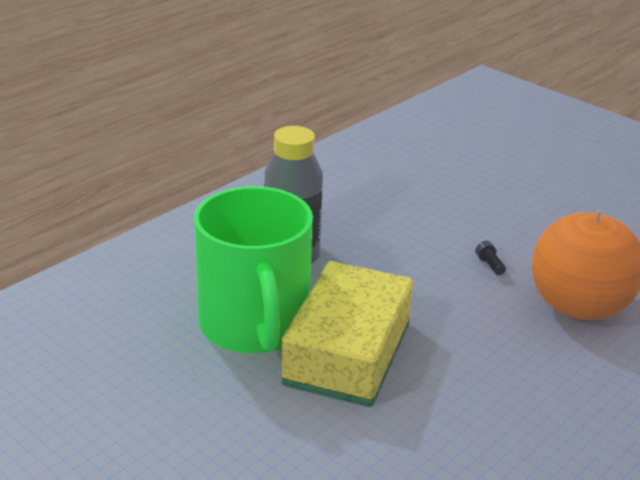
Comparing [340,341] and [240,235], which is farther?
[240,235]

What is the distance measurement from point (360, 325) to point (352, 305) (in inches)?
0.88

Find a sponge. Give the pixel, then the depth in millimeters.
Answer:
(347, 333), 678 millimeters

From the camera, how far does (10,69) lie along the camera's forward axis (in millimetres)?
3347

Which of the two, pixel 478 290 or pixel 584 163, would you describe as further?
pixel 584 163

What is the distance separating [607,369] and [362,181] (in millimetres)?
301

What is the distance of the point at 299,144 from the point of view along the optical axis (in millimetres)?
761

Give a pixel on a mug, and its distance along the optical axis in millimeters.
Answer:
(251, 268), 683 millimeters

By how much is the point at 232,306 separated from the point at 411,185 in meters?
0.281

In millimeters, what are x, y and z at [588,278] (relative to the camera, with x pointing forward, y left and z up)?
(721, -187, -27)

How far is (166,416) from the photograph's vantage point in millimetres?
666

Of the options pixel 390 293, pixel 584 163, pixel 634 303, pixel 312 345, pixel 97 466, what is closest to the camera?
pixel 97 466

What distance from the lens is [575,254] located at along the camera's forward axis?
28.54 inches

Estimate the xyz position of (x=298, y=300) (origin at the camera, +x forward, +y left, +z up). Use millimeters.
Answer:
(717, 15, -42)

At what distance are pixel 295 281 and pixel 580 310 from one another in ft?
0.674

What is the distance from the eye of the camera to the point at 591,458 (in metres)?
0.646

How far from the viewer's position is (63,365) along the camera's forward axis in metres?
0.705

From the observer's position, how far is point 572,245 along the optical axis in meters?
0.728

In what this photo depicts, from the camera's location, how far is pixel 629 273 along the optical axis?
725 millimetres
